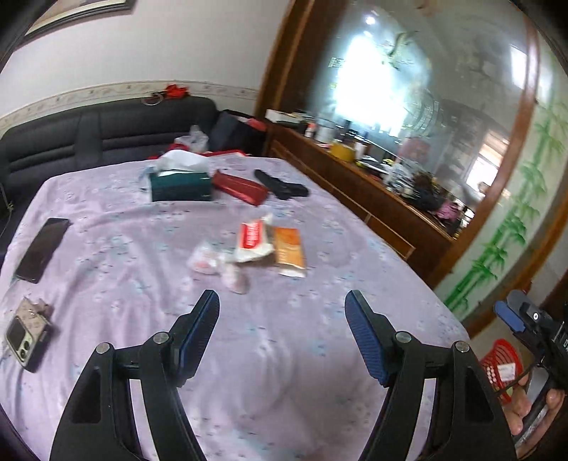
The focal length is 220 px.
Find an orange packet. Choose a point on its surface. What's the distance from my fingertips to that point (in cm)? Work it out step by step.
Where the fingertips would meet: pixel (282, 293), depth ≈ 13.1 cm
Orange packet: pixel (290, 250), depth ≈ 39.6 cm
Ahead = object depth − fingertip depth = 39.6 − 13.1 = 26.5 cm
Right of the fingertips ≈ 1.5 cm
Down from the fingertips ≈ -0.9 cm
Straight-line distance = √(ahead² + right² + down²) = √(26.5² + 1.5² + (-0.9)²) = 26.6 cm
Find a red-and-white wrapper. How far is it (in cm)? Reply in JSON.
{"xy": [253, 238], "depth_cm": 38.2}
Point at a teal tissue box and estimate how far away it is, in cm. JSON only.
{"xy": [180, 184], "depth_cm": 42.3}
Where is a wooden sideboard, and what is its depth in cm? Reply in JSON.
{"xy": [373, 199], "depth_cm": 75.0}
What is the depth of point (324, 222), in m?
0.55
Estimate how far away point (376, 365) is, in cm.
6.6
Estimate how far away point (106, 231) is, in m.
0.32
